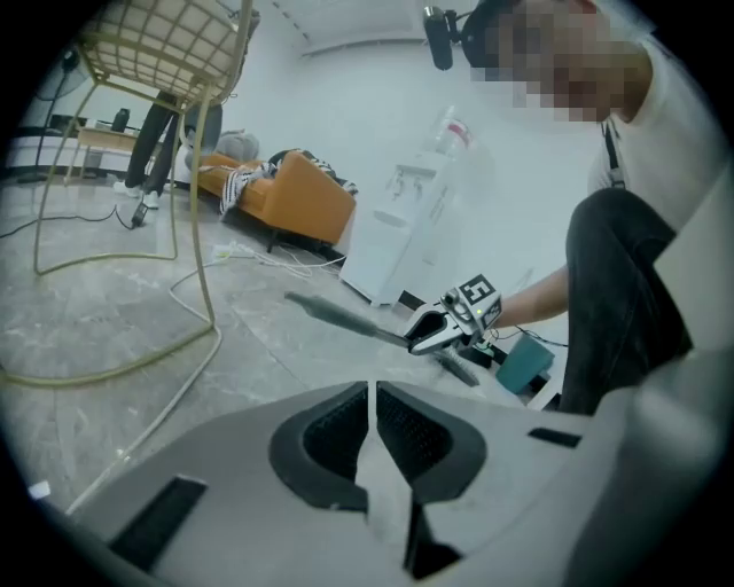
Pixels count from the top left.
Out of point (491, 394) and point (453, 208), closest to the camera is point (491, 394).
The estimated depth of point (262, 310) from the camera is 43.8 centimeters.
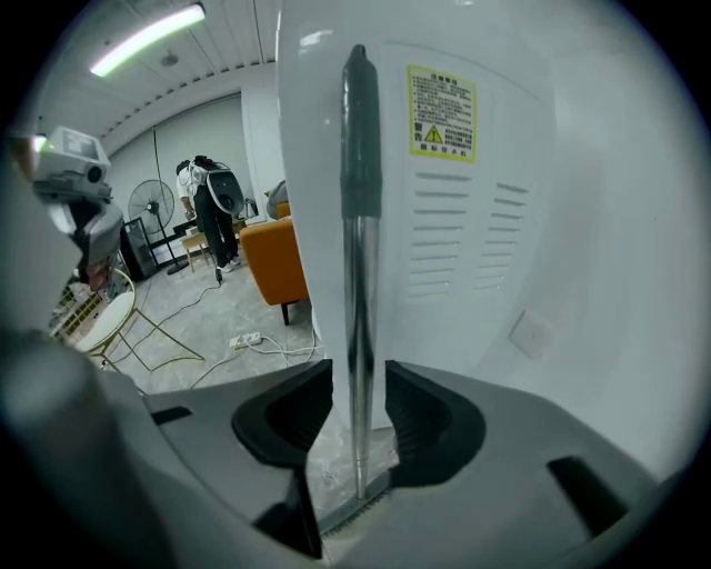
Out of point (393, 275) and the broom handle at (359, 311), closest to the camera is the broom handle at (359, 311).
The estimated depth of point (394, 380) from the camera is 9.0 centimeters.
